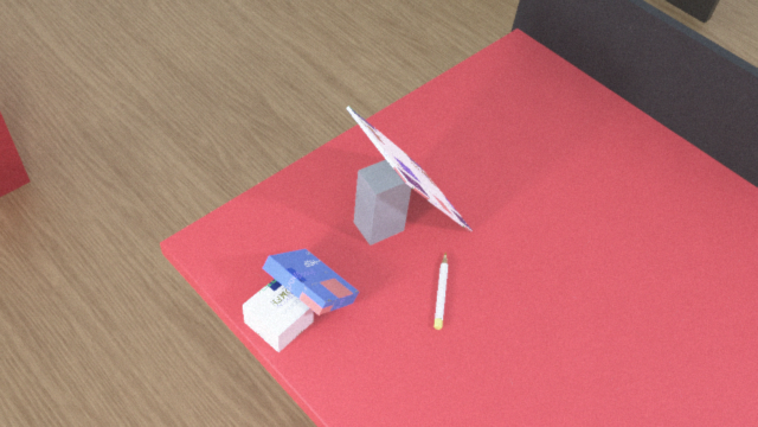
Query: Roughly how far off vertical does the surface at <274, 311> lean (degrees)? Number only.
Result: 90
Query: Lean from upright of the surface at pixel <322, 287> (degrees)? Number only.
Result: 53
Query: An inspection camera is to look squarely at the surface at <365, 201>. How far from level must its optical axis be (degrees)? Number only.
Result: 0
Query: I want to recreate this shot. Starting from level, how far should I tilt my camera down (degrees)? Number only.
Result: 51
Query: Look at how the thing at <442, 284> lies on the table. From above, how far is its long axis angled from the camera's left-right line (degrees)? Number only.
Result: 82
